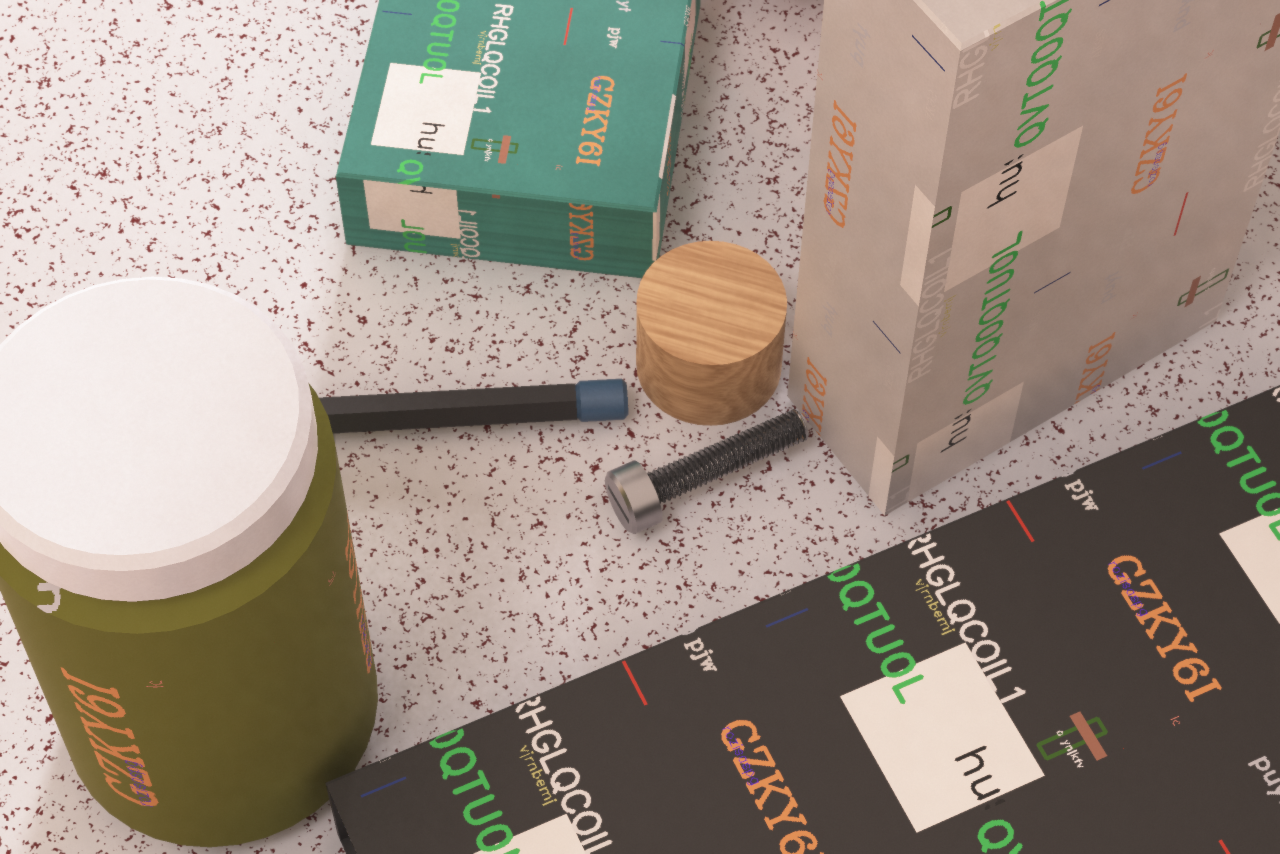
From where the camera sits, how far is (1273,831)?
53.1 centimetres

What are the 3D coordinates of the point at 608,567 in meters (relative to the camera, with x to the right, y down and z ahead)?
(-0.007, 0.031, 0.593)

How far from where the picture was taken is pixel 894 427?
56.9 centimetres

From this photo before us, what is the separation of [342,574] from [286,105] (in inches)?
7.54

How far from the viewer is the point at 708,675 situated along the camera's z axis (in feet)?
1.80

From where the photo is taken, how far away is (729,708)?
1.787ft

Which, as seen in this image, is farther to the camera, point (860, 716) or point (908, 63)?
point (860, 716)

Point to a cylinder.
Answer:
(710,332)

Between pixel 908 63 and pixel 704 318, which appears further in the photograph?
pixel 704 318

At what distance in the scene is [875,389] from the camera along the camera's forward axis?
22.37 inches

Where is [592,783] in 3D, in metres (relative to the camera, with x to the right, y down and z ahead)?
(-0.010, 0.072, 0.536)

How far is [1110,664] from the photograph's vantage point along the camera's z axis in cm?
55.0

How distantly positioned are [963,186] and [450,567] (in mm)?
158

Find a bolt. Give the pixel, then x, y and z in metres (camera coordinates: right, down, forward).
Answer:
[695,469], at (0.012, 0.009, 0.594)

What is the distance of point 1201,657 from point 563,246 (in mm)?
178

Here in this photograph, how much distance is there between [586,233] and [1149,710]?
17.3cm

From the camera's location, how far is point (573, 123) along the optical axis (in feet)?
2.04

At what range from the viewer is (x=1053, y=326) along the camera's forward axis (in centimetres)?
57.4

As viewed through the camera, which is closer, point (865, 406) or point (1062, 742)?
point (1062, 742)
